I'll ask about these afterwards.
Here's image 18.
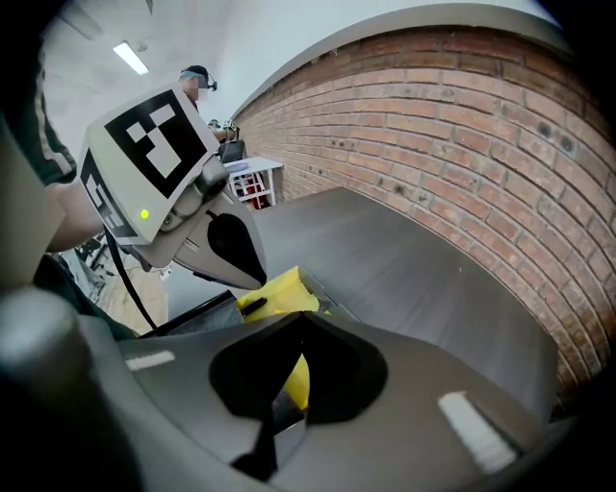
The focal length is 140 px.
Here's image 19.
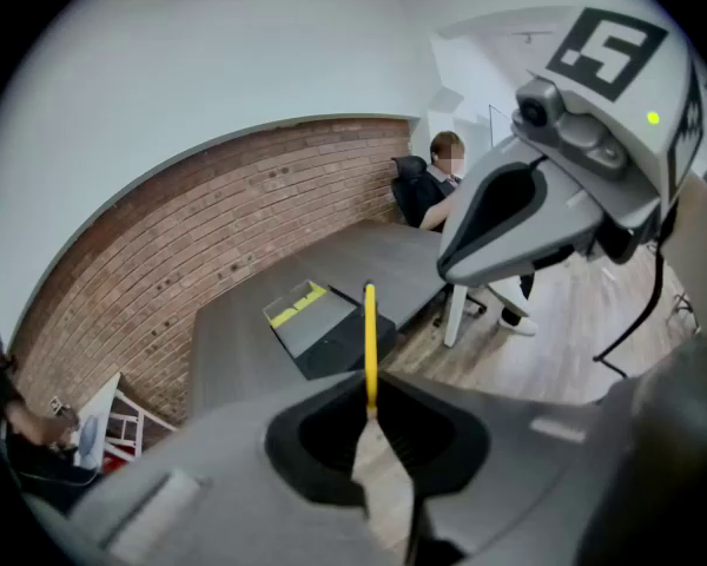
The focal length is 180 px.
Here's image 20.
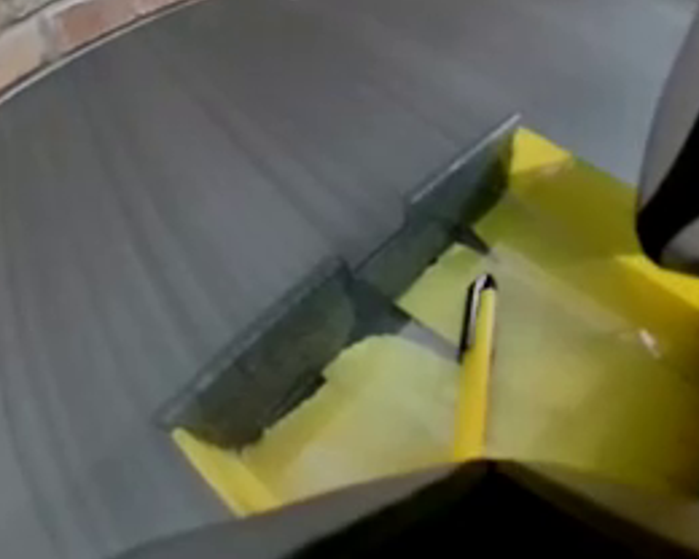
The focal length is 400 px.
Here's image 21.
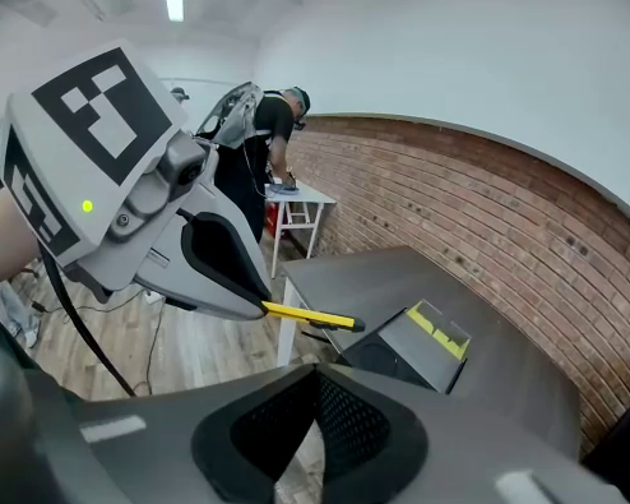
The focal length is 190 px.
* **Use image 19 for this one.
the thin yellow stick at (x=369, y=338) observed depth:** 13 cm
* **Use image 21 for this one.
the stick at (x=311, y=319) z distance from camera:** 15 cm
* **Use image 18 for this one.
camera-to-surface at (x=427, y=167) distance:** 36 cm
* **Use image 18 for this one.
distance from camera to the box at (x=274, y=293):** 28 cm
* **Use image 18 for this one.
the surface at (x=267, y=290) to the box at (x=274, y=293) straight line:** 2 cm
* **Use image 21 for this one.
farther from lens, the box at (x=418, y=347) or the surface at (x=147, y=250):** the box at (x=418, y=347)
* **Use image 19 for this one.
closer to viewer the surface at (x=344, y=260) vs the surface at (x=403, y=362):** the surface at (x=344, y=260)
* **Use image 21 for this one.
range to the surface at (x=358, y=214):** 140 cm
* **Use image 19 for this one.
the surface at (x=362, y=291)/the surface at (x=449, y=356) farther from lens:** the surface at (x=449, y=356)
